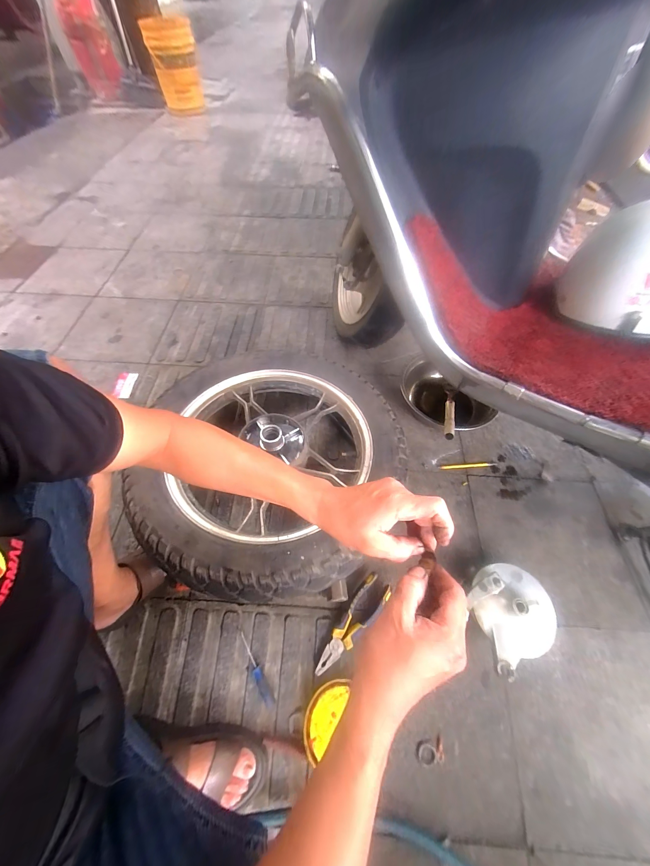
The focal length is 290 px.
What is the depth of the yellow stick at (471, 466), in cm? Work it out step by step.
Opposite edges: (439, 468), (496, 464)
Real span across the view ≈ 14.2 cm
Span in pixels = √((496 - 439)² + (468 - 464)²) = 57 px
Depth = focal length × real span / span in pixels = 290 × 14.2 / 57 = 72.2 cm
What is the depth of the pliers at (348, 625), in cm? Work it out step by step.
Opposite edges: (379, 577), (316, 678)
Real span across the view ≈ 22.5 cm
Span in pixels = √((379 - 316)² + (678 - 577)²) = 119 px
Depth = focal length × real span / span in pixels = 290 × 22.5 / 119 = 54.8 cm
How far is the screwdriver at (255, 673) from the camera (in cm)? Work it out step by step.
Opposite edges: (239, 634), (273, 705)
Real span across the view ≈ 14.3 cm
Span in pixels = √((273 - 239)² + (705 - 634)²) = 79 px
Depth = focal length × real span / span in pixels = 290 × 14.3 / 79 = 52.5 cm
